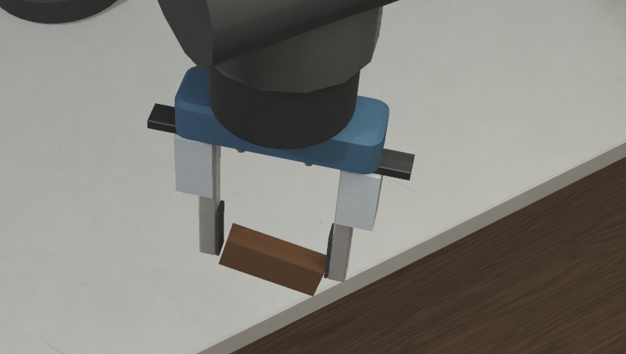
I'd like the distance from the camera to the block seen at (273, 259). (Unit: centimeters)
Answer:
61.4 centimeters
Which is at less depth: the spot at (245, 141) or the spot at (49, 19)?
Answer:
The spot at (245, 141)
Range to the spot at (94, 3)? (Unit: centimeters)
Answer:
101.7 centimeters
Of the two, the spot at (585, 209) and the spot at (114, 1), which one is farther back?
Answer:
The spot at (585, 209)
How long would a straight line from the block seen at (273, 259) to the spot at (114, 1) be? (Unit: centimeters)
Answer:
49.8 centimeters
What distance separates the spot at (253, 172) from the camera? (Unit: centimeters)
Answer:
92.8 centimeters
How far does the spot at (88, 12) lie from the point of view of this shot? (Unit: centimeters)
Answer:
102.3 centimeters
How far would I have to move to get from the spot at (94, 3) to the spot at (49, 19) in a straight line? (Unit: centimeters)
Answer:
4.3 centimeters
